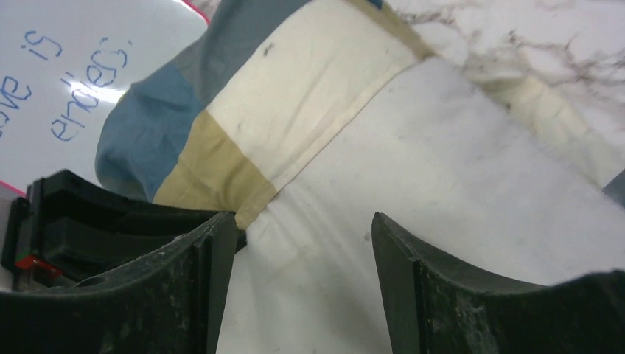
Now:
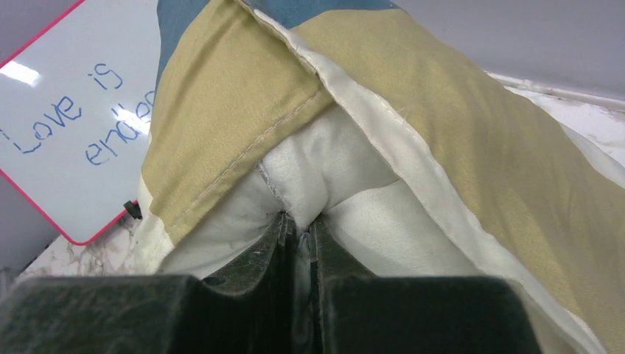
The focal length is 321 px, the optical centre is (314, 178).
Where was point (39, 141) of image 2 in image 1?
[0, 130]
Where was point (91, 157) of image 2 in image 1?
[58, 134]
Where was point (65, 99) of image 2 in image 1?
[8, 79]
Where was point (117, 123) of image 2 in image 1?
[72, 93]
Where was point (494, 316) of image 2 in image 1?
on the gripper
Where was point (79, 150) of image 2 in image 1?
[44, 130]
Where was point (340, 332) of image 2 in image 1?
on the gripper
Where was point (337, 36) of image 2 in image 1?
out of view
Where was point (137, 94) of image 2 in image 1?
[82, 57]
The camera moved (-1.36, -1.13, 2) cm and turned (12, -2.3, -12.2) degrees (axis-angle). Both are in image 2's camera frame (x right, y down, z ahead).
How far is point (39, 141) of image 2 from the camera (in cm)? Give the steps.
Same point in image 1: (0, 130)
Lens distortion: small
With the camera's turn undone = (0, 130) rotated by (-12, 2.3, 12.2) degrees = (42, 138)
Disparity in x = 42 - 39 = 3 px, too small to triangulate
Depth by eye ≈ 51.1 cm
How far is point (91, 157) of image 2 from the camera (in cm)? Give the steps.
Same point in image 1: (58, 134)
Lens distortion: small
With the camera's turn undone = (58, 134) rotated by (-12, 2.3, 12.2) degrees = (91, 152)
Disparity in y = 152 - 157 = -5 px, too small to triangulate
Depth by eye ≈ 52.2 cm
